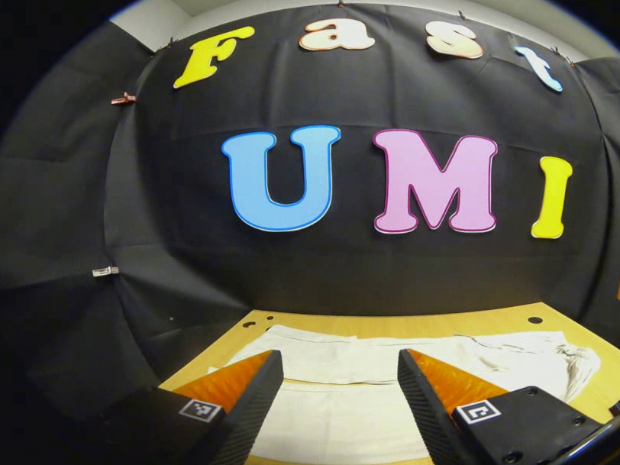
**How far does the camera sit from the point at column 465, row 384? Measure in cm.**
Depth: 8 cm.

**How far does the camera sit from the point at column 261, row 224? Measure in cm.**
Depth: 66 cm.

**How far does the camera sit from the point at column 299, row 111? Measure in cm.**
Depth: 58 cm.

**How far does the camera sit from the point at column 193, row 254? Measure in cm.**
Depth: 75 cm.

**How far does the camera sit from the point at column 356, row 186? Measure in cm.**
Depth: 59 cm.

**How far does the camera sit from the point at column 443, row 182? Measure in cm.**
Depth: 54 cm.

